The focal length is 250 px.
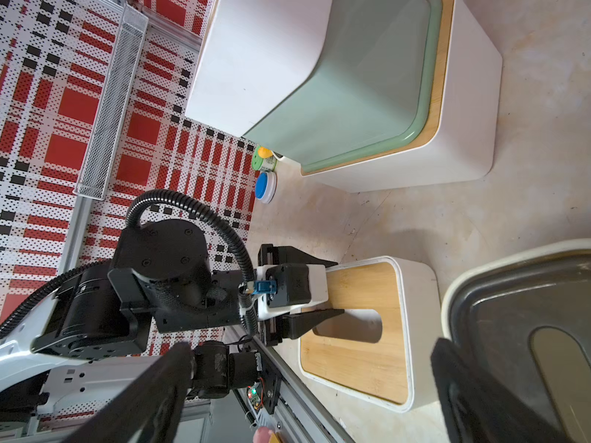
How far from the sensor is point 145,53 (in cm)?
71.8

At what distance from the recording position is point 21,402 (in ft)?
1.088

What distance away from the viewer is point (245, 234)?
0.863 metres

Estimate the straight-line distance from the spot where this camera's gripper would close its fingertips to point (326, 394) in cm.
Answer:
33.5

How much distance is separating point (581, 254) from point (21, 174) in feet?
3.037

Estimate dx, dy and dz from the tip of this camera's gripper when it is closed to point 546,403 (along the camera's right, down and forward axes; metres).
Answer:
(0.130, 0.042, 0.033)

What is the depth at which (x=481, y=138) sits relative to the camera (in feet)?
0.701

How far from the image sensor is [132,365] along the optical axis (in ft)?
1.366

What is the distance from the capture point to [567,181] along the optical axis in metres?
0.182

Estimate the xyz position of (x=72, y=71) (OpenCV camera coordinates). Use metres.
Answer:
(-0.558, -0.351, 0.643)

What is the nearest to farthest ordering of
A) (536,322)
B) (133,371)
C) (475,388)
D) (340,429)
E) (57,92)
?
(475,388) → (536,322) → (340,429) → (133,371) → (57,92)

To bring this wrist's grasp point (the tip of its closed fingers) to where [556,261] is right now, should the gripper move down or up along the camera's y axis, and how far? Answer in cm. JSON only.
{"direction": "up", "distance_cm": 2.9}

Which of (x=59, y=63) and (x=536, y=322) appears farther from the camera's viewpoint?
(x=59, y=63)

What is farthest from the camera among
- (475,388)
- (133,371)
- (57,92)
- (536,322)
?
(57,92)

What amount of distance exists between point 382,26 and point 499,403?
7.95 inches

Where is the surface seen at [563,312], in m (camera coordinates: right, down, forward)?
(0.144, 0.046, 0.127)

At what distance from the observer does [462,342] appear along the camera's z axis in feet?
0.544

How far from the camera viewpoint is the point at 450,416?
80 millimetres

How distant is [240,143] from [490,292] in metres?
0.817

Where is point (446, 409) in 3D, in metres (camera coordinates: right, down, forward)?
(0.052, 0.060, 0.084)

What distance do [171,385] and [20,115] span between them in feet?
2.734

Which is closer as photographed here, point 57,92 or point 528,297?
point 528,297

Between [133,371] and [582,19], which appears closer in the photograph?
[582,19]

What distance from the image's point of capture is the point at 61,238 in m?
0.637

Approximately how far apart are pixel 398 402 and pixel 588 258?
17.0 cm

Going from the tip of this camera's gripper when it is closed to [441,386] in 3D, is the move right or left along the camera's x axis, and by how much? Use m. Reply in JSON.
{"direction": "right", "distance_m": 0.047}

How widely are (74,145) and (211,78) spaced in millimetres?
679
